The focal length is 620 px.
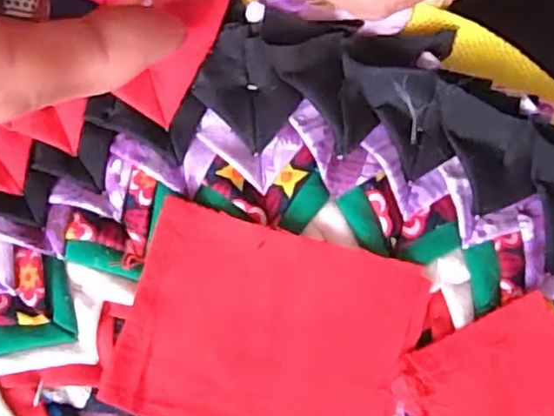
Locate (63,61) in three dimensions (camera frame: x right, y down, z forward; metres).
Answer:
(-0.045, -0.030, 0.127)

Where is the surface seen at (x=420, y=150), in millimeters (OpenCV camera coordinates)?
(38, -15, 173)

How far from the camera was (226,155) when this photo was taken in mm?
165

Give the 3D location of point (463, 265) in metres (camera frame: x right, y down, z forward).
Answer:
(0.050, 0.016, 0.170)

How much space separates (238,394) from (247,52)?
0.289 feet

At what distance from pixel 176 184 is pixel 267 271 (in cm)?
3.4

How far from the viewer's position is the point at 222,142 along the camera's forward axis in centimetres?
16.6

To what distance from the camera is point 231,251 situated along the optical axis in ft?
0.522

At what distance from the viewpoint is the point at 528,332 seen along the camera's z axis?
16.2 centimetres

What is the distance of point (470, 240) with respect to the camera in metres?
0.170

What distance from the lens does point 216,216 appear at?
0.526ft

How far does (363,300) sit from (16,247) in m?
0.093

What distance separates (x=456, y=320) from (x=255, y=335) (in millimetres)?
53

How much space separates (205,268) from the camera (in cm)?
15.8

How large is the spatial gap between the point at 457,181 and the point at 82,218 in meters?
0.101

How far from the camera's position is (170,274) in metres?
0.157

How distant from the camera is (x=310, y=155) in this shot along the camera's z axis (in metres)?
0.166

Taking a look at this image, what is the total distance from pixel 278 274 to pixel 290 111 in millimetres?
43
